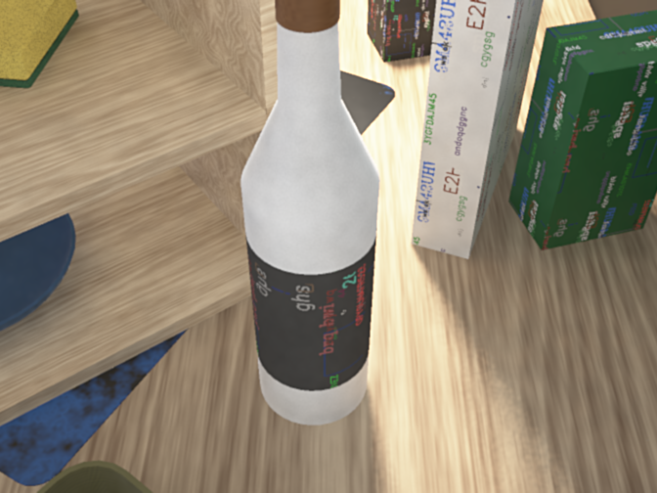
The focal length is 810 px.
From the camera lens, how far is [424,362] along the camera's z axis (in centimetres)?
58.5

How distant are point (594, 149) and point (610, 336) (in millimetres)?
139

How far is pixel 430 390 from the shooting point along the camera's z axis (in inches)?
22.35

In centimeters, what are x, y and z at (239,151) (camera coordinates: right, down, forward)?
(-6.5, -6.9, 58.7)

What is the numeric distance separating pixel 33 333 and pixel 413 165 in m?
0.358

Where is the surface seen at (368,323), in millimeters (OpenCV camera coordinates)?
(25, 48, 507)

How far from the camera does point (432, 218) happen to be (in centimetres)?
64.1

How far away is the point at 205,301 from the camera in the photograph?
60.6cm

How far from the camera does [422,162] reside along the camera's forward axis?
23.90 inches

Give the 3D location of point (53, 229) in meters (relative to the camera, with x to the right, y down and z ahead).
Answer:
(-0.216, -0.013, 0.632)

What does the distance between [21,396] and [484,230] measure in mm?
383

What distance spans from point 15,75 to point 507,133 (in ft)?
1.307

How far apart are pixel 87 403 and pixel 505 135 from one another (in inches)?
15.62

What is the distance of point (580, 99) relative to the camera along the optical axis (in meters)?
0.561

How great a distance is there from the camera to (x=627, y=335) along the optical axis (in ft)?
1.980

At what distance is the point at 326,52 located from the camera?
373mm

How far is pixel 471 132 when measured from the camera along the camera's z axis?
0.572 meters
